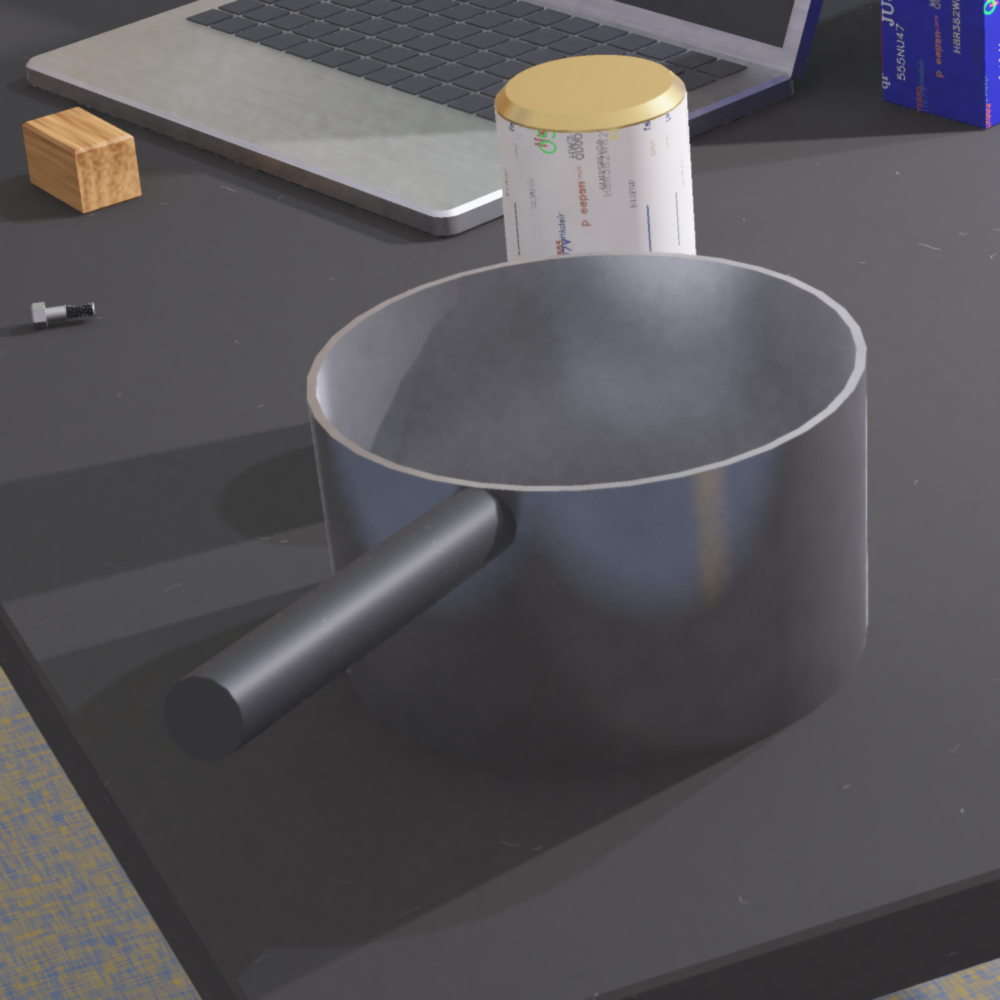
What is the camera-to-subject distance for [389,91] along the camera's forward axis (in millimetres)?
1490

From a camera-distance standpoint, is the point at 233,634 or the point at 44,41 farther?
the point at 44,41

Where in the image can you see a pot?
[583,573]

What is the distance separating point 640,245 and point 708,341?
0.071 m

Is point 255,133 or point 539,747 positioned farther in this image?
point 255,133

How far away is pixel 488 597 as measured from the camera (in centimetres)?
97.4

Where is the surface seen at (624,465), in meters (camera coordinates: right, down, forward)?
(0.042, -0.012, 1.130)

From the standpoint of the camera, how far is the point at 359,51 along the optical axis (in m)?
1.537

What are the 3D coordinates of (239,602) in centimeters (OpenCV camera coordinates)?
(-8.5, 3.4, 110.7)

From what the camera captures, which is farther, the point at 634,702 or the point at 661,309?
the point at 661,309

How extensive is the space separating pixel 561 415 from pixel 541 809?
0.605ft

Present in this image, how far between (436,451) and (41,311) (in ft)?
0.868

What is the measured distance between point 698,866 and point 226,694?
19.2 cm

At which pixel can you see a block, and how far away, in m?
(82, 160), 1.410 m

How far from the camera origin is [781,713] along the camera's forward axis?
3.303 ft

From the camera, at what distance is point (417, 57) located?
1.524 meters

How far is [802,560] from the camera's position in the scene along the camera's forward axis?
0.990m

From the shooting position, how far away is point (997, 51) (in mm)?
1415

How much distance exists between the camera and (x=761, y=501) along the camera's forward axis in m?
0.969
